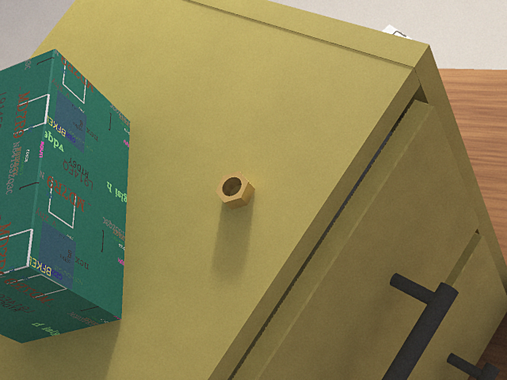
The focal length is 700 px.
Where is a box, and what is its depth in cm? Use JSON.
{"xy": [59, 200], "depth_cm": 33.1}
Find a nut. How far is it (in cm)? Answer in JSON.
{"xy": [230, 184], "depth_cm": 36.0}
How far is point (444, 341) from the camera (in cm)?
50.4
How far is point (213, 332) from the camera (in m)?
0.328
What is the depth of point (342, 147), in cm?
34.6
